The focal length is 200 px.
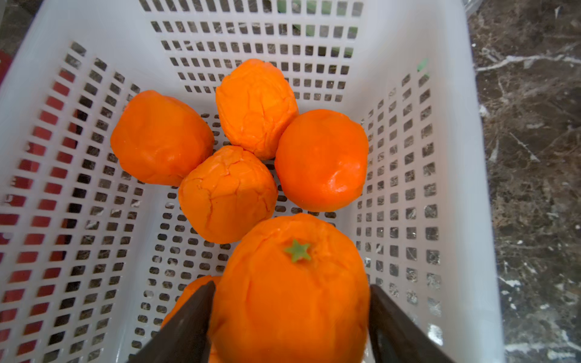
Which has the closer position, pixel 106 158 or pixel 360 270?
pixel 360 270

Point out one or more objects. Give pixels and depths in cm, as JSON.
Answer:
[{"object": "stemmed orange", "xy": [292, 276], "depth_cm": 7.3}, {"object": "white basket", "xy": [408, 47], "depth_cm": 13.7}]

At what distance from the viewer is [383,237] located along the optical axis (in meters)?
0.14

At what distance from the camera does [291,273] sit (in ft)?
0.24

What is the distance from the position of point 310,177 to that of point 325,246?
0.06 m

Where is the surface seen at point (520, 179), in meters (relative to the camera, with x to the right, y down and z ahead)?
(0.217, 0.000, 0.189)

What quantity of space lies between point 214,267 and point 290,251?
0.14 m

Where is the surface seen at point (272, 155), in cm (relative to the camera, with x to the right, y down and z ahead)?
(-1.3, -1.9, 16.8)

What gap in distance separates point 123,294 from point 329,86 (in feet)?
0.83

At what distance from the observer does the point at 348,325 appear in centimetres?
7.1

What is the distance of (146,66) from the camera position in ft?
0.60

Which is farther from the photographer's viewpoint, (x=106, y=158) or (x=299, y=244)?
(x=106, y=158)

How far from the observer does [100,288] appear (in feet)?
0.53

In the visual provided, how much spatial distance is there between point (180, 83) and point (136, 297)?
0.19 m

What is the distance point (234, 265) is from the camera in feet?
0.27

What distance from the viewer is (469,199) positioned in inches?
3.45

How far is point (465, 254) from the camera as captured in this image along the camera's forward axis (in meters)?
0.08

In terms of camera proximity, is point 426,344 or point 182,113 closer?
point 426,344
